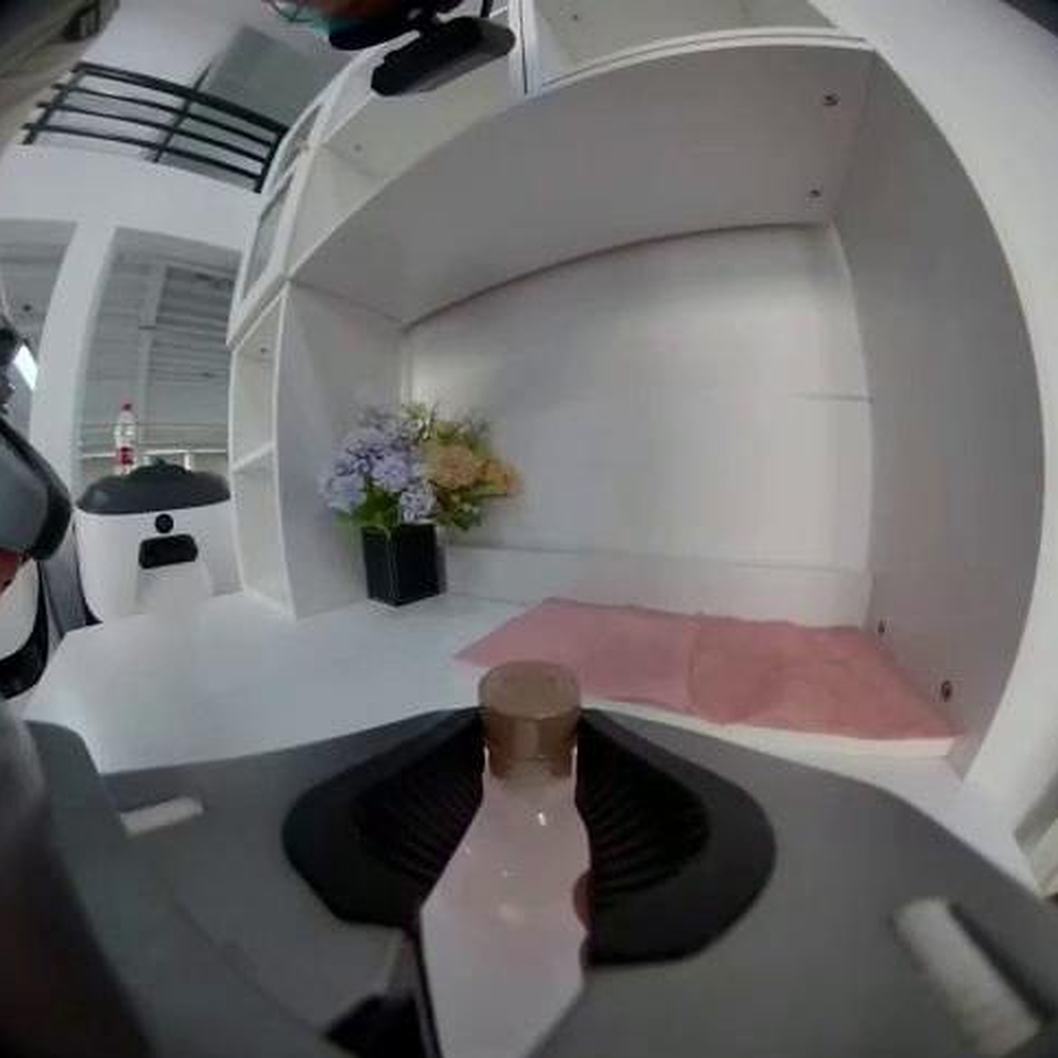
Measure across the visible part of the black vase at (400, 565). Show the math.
True size ≈ 11.5 cm
Opposite edges: (366, 567), (438, 563)
Apparent size = sqrt((438 - 366)^2 + (567 - 563)^2) = 72 px
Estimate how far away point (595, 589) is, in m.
0.430
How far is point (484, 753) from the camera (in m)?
0.098
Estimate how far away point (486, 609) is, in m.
0.464
